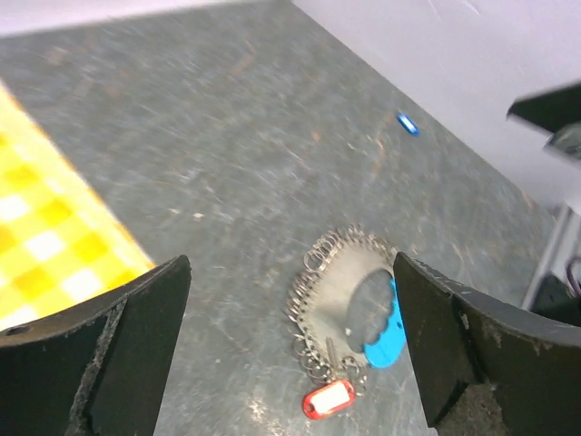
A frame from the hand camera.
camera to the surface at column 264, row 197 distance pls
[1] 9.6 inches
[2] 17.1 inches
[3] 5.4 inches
[2] 17.1 inches
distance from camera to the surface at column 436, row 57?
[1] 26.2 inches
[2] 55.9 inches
[1] 26.2 inches
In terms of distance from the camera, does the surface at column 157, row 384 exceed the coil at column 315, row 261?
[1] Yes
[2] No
[2] No
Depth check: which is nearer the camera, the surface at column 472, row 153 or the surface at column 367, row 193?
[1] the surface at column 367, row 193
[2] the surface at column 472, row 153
[1] the surface at column 367, row 193
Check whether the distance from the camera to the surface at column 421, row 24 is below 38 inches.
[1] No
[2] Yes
[2] Yes
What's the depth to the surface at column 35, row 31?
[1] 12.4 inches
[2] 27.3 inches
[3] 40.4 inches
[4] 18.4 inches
[4] 18.4 inches
